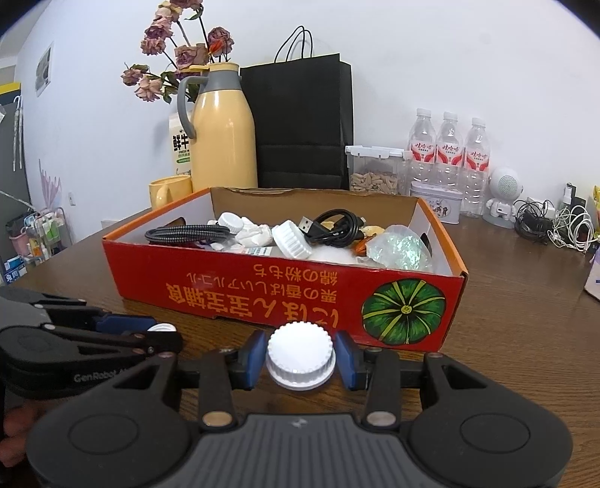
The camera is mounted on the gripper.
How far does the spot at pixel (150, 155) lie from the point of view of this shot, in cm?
86.2 cm, roughly.
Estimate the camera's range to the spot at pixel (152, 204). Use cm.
Its depth is about 51.8 cm.
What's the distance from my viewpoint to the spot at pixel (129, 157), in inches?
Around 35.6 in.
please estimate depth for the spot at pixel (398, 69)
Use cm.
It's about 48.8 cm away.
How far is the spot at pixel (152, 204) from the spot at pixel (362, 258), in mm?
My estimate is 485 mm.
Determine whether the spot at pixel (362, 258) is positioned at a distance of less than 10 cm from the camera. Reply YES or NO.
NO
